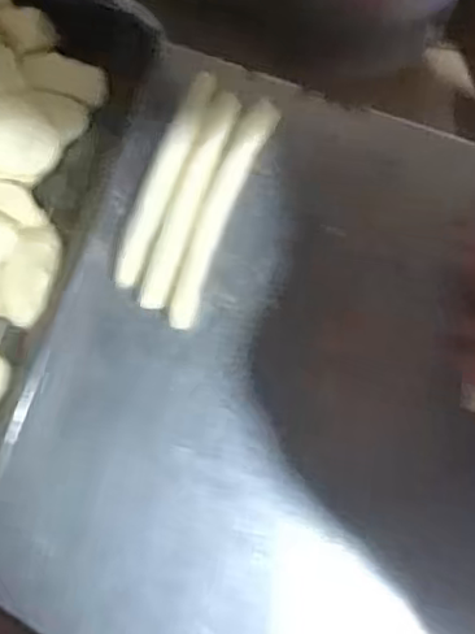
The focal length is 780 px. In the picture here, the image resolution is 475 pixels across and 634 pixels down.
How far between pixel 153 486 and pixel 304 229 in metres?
0.198

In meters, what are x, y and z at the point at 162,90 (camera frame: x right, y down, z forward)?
(-0.057, -0.174, 0.576)

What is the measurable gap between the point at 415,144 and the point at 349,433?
0.657 ft

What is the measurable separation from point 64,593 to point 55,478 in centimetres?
7.1

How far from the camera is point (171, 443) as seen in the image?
0.529 meters

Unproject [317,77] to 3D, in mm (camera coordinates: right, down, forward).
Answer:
(143, -427, 1348)

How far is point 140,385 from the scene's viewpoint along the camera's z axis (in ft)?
1.734

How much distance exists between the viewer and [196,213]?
53.1 cm

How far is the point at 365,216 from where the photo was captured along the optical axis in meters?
0.535

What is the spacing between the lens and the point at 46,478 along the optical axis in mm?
524

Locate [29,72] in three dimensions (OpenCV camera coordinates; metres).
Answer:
(-0.143, -0.167, 0.507)

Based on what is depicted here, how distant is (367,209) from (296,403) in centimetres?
13.9

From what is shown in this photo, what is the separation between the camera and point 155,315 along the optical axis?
0.527 meters

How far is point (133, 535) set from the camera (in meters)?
0.529

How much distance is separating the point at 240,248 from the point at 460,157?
0.535 ft

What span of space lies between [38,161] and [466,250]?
0.290 metres

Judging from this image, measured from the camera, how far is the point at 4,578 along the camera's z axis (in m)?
0.524

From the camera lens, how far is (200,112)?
0.530 m
